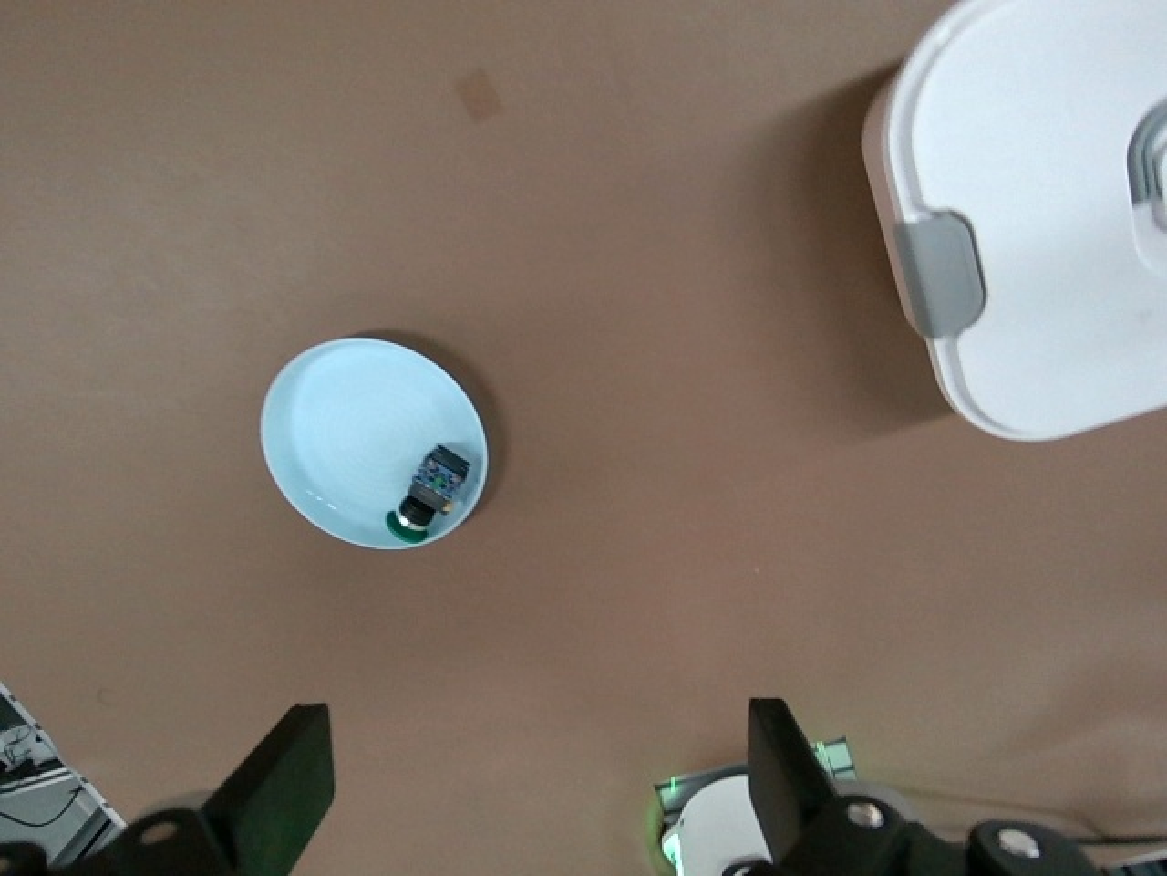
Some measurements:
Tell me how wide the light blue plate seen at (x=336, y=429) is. 186 mm
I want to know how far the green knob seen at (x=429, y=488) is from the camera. 570 mm
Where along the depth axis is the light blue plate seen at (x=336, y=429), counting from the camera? 586 mm
